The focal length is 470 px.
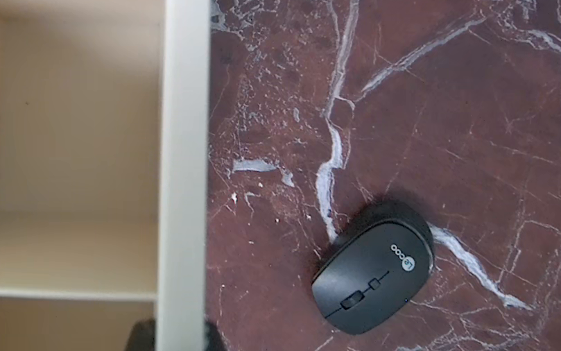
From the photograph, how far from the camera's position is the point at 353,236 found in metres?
0.38

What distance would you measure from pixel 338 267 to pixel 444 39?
0.612 ft

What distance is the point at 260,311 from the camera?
0.39 m

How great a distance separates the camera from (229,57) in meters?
0.36

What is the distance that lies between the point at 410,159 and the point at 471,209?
60 mm

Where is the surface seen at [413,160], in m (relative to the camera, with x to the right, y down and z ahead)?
(0.099, -0.015, 0.405)

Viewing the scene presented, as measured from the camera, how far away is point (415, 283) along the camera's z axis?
0.38m

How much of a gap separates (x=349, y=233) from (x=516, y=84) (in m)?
0.18

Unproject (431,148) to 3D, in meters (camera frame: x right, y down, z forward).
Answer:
(0.113, -0.024, 0.407)

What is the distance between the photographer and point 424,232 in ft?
1.29

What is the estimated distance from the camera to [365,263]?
0.38 metres

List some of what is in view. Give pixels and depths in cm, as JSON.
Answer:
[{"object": "black mouse", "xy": [373, 267], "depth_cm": 37.8}]

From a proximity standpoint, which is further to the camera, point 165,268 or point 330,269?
point 330,269

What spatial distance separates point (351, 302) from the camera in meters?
0.38

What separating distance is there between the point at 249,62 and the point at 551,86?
0.24m

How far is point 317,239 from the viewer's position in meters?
0.39
